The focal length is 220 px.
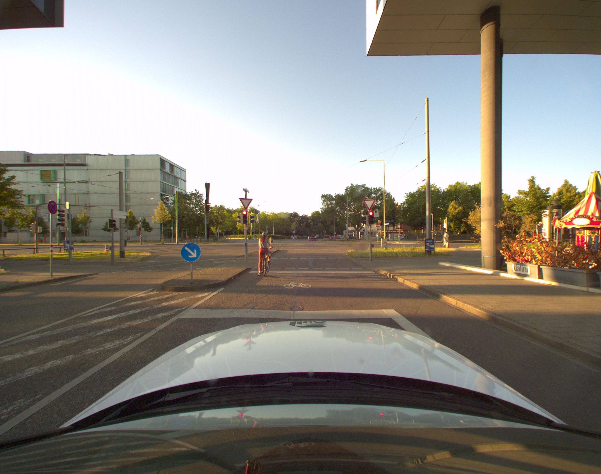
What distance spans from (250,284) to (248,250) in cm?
1722

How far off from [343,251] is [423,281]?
15840 mm

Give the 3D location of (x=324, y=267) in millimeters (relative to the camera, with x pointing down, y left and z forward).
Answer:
(1640, -999, 11599)

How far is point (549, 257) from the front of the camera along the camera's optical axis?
639 centimetres

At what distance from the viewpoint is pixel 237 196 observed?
1381 cm

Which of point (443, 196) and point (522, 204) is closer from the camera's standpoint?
point (522, 204)

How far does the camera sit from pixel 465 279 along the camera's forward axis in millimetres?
7338

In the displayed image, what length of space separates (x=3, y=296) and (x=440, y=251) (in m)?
22.3

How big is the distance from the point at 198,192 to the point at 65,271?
220ft

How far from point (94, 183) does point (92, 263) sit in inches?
2994

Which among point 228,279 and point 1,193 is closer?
point 228,279

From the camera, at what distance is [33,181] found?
223 ft

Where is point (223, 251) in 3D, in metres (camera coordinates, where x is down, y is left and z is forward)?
(1.59, 8.29, 22.88)

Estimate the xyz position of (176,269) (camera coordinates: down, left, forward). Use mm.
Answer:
(1699, 6611, 11619)

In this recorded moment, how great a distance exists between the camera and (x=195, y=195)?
7716cm

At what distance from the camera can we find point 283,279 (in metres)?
8.32

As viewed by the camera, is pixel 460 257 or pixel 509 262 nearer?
pixel 509 262

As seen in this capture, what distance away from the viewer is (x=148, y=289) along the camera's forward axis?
681 cm

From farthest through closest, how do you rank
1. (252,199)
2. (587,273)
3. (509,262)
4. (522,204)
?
1. (522,204)
2. (252,199)
3. (509,262)
4. (587,273)

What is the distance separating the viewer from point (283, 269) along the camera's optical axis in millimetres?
10800

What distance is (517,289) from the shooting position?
5826mm

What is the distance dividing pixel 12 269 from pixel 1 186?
19424mm

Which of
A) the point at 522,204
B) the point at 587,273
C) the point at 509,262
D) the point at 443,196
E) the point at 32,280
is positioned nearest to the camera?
the point at 587,273
